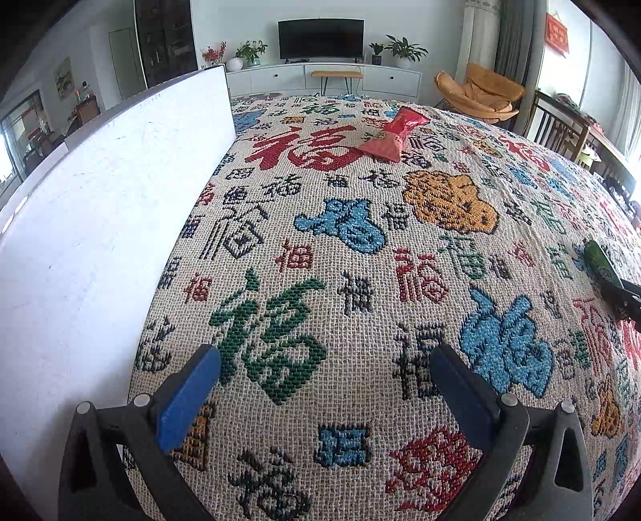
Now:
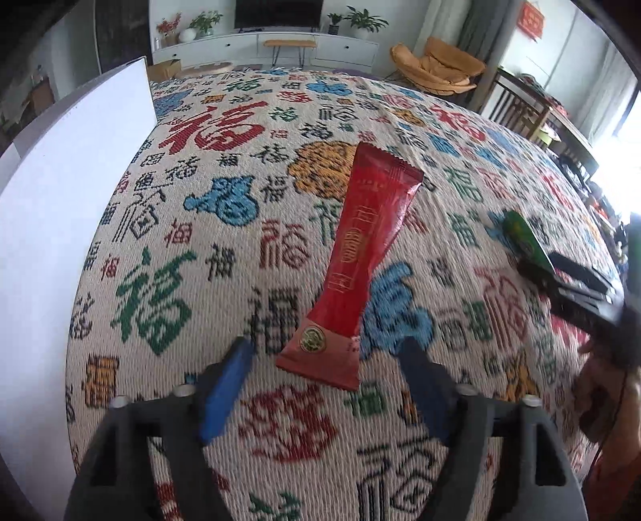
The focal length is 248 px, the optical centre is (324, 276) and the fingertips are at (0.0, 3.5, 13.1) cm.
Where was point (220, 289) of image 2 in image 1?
[361, 325]
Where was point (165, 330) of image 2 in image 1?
[288, 372]
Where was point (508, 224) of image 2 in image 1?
[589, 253]
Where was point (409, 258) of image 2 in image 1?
[527, 291]
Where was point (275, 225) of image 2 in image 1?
[407, 255]
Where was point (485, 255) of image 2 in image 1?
[577, 286]
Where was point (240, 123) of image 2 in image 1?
[335, 145]
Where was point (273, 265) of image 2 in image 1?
[414, 299]
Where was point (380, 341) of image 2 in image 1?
[516, 375]
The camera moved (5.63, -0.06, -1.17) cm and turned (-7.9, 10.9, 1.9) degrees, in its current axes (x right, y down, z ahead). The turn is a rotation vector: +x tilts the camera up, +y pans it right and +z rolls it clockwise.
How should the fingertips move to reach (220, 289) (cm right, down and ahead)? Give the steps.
Match in image 1: (361, 325)
Lens distortion: too large to triangulate
Estimated depth ≈ 13.6 cm
Right of the camera ≈ -6.1 cm
Down from the camera ≈ 0.8 cm
Offset = (right, down, depth) − fingertips = (-6.1, 0.8, 13.6) − (0.0, 3.5, 13.1) = (-6.1, -2.7, 0.5) cm
Between the fingers? no
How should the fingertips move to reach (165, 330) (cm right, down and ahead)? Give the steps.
Match in image 1: (288, 372)
Lens distortion: too large to triangulate
Estimated depth ≈ 11.9 cm
Right of the camera ≈ -9.2 cm
Down from the camera ≈ 3.1 cm
Offset = (right, down, depth) − fingertips = (-9.2, 3.1, 11.9) − (0.0, 3.5, 13.1) = (-9.2, -0.4, -1.2) cm
Between the fingers? no
